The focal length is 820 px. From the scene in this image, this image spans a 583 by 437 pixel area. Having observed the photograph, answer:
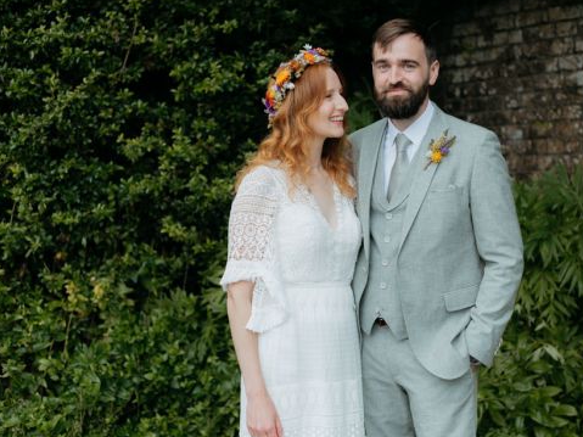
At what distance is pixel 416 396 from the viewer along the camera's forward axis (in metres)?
2.74

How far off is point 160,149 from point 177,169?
15cm

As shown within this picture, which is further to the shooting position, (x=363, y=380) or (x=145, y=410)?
(x=145, y=410)

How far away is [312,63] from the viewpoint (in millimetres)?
2908

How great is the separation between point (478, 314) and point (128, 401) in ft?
6.94

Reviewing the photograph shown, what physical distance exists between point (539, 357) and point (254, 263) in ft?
7.01

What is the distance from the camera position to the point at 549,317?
14.1ft

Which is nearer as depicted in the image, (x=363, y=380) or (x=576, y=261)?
(x=363, y=380)

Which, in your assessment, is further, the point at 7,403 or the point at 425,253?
the point at 7,403

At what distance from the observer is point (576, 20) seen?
532cm

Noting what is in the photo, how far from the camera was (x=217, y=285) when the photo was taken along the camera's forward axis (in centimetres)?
454

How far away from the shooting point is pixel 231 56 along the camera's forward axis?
15.3ft

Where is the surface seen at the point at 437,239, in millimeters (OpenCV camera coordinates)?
(484, 69, 2693)

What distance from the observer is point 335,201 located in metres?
2.88

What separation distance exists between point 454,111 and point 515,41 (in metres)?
0.66

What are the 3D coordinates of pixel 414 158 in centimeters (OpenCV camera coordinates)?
(43, -21, 282)

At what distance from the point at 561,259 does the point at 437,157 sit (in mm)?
2031

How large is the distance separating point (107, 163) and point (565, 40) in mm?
3073

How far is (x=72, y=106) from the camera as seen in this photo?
4322 mm

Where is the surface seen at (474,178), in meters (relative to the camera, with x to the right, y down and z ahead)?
(0.61, -0.13, 2.69)

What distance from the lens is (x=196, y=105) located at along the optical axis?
186 inches
